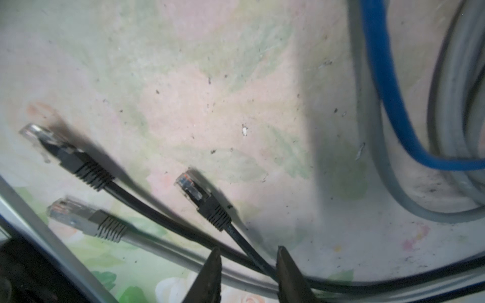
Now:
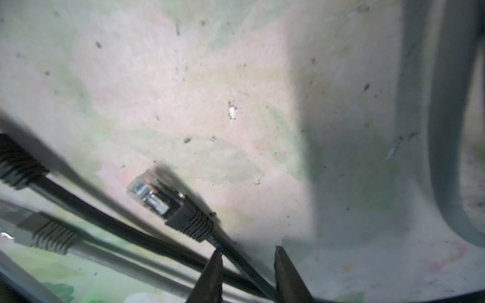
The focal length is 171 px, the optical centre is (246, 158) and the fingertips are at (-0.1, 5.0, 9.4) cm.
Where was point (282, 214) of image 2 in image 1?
[282, 204]
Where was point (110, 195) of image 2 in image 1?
[154, 194]
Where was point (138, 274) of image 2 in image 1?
[172, 257]
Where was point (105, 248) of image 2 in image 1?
[147, 237]
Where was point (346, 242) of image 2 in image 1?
[333, 226]
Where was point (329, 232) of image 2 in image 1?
[320, 218]
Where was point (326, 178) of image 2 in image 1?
[313, 175]
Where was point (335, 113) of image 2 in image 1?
[316, 129]
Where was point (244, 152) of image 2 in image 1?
[253, 158]
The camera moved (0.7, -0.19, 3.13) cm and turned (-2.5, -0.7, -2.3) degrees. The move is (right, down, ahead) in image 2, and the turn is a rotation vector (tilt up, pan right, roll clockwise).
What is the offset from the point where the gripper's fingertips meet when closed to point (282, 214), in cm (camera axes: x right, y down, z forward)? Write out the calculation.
Same point in image 1: (282, 204)
Lens distortion: small
Without the rotation = (282, 204) rotated by (2.5, 0.7, 2.3) degrees = (282, 198)
Parallax in y = 198 − 214 = -16 px
Pixels from centre = 198 − 158 = 40 px
Depth = (focal length × move down − pixels from centre × move ahead) ÷ parallax = (171 × (-0.19) − 40 × 3.13) ÷ (-16) = (-32.49 − 125.2) ÷ (-16) = -157.69 ÷ (-16) = 9.9 cm
Right of the camera ≈ 2.1 cm
Down from the camera ≈ 3.0 cm
From the fingertips = (right, down, depth) − fingertips = (2.1, 3.0, 9.9) − (-0.1, 5.0, 9.4) = (2.2, -2.0, 0.5) cm
Between the fingers? maybe
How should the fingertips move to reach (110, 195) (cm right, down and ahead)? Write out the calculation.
Same point in image 1: (154, 194)
Lens distortion: small
Without the rotation = (154, 194) rotated by (2.5, 0.7, 2.3) degrees = (156, 182)
Parallax in x = 156 − 110 = 46 px
Pixels from centre = 156 − 246 = -90 px
Depth = (focal length × move right − pixels from centre × move ahead) ÷ parallax = (171 × 0.7 − (-90) × 3.13) ÷ 46 = (119.7 − (-281.7)) ÷ 46 = 401.4 ÷ 46 = 8.7 cm
Right of the camera ≈ -7.0 cm
Down from the camera ≈ 1.7 cm
From the fingertips = (right, down, depth) − fingertips = (-7.0, 1.7, 8.7) − (-0.1, 5.0, 9.4) = (-6.9, -3.3, -0.7) cm
Between the fingers? no
